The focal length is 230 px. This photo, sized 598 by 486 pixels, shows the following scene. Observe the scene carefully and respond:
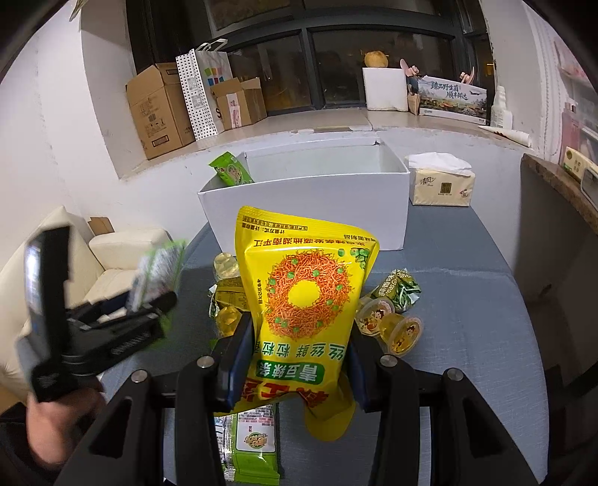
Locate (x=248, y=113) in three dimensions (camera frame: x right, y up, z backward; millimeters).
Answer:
(-180, 560, -748)

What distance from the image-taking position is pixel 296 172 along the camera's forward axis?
455 mm

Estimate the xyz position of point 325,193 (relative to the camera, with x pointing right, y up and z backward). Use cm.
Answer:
(3.7, 7.9, -27.0)

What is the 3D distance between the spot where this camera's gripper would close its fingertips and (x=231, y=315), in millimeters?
139

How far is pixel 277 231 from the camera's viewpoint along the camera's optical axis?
3.98 inches

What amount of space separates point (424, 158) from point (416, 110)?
44.6 cm

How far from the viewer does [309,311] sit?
0.09 meters

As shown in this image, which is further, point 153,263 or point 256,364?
point 153,263

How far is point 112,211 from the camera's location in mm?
798

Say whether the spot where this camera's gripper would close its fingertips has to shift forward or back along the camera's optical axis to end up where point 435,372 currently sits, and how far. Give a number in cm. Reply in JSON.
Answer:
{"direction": "forward", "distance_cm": 4.5}

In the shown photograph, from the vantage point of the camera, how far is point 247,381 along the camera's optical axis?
0.09 m

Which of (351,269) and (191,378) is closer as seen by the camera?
(191,378)

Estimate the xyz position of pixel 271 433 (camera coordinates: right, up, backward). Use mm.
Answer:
(-20, -146, -151)

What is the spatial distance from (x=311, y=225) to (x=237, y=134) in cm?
68.9

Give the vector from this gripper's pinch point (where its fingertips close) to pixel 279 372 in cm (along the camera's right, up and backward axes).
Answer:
(-0.8, -1.4, 3.6)

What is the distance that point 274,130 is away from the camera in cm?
55.0

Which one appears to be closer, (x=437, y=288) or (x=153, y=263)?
(x=153, y=263)

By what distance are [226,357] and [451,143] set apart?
0.62 metres

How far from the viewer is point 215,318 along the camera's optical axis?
256 millimetres

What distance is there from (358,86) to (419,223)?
2.734ft

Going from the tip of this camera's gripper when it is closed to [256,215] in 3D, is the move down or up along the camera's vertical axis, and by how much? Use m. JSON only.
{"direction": "up", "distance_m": 0.058}

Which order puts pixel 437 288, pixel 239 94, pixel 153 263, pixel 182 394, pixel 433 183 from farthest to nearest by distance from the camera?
pixel 239 94, pixel 433 183, pixel 437 288, pixel 153 263, pixel 182 394

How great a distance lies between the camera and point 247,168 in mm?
461

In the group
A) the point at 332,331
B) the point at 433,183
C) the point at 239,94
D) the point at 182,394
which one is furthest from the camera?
the point at 239,94

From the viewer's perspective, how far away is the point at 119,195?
2.386ft

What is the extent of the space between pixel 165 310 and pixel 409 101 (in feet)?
3.01

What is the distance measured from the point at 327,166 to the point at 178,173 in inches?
18.86
